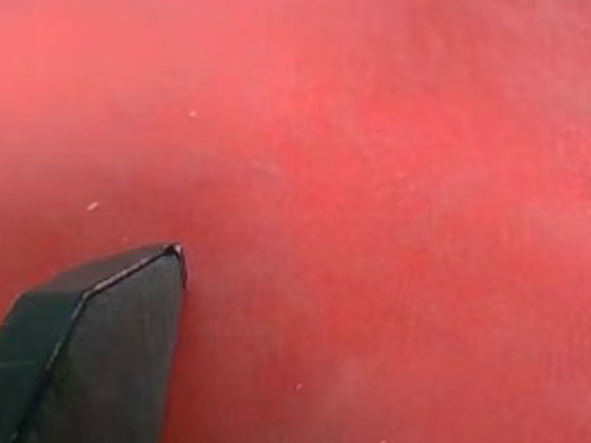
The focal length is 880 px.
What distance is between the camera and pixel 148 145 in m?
0.12

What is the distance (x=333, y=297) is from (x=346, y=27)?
41 millimetres

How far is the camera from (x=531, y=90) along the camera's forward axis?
0.12 m

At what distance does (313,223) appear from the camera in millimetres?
112

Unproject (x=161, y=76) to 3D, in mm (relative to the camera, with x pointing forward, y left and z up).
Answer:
(123, 18, 20)

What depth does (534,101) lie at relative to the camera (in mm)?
116

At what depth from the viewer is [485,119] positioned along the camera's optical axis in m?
0.12

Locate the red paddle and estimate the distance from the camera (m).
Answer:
[349, 232], 0.111 m

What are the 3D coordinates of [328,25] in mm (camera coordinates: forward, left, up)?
(125, -5, 28)

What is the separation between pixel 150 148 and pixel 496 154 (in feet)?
0.15

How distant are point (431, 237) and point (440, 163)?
0.034ft

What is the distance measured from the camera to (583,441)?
9.6 centimetres

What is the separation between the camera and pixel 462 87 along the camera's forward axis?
4.67 inches

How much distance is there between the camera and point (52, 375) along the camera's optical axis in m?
0.07

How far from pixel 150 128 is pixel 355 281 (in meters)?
0.04
